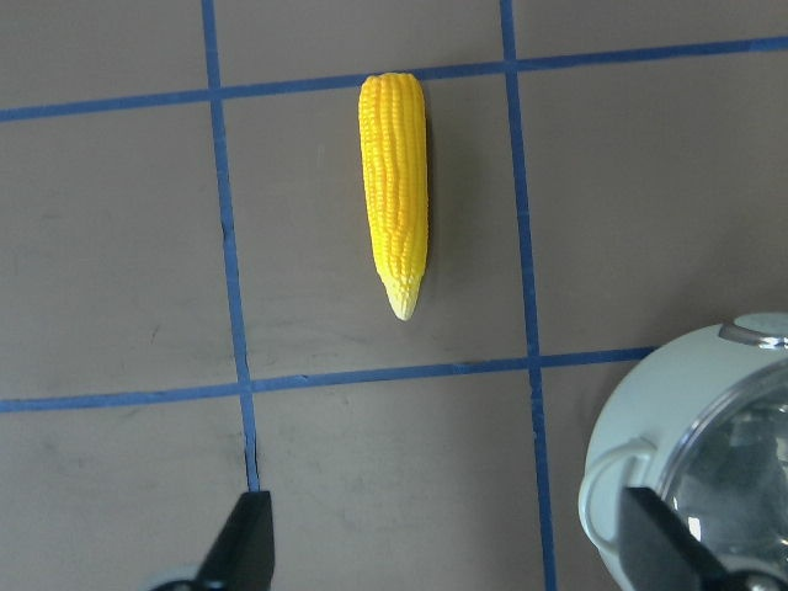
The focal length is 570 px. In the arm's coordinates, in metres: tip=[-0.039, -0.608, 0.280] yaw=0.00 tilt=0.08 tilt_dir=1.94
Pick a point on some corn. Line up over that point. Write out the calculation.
Corn: pixel (392, 126)
Where the gripper would land: (425, 362)
Gap right in the picture ≈ -0.023 m
Gap up in the picture ≈ 0.169 m
Picture right, in the arm's axes = (cos(yaw), sin(yaw)) = (cos(0.00), sin(0.00)) = (1.000, 0.000)
Picture up, in the arm's axes = (-sin(yaw), cos(yaw)) = (0.000, 1.000)
Move = gap right · picture right + gap up · picture up = -0.023 · (1.000, 0.000) + 0.169 · (0.000, 1.000) = (-0.023, 0.169) m
Goal = tip + move = (-0.039, -0.608) + (-0.023, 0.169) = (-0.062, -0.439) m
Length of the move = √((-0.023)² + 0.169²) = 0.171 m
Lined up already (within 0.02 m)? 0.171 ≥ 0.02, so no
